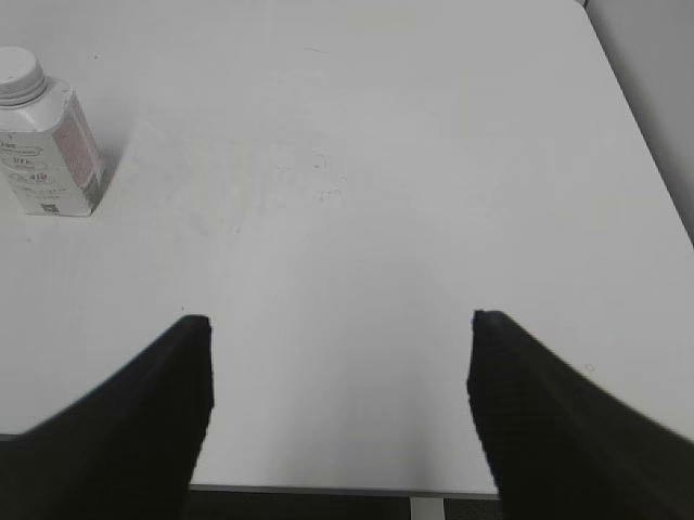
Q1. How far does point (x=535, y=255) lie from the point of view of this shot? A rough figure will do.
A1. 43 centimeters.

Q2. depth of point (x=2, y=98) relative to point (x=40, y=478), how much more
A rough figure will do.
A2. 28 centimeters.

Q3. How far into the scene is point (x=296, y=489), counting from the camera? A rough figure will do.
A3. 32 centimeters.

Q4. what is distance of point (x=228, y=78) to the camera
A rough figure will do.
A4. 54 centimeters.

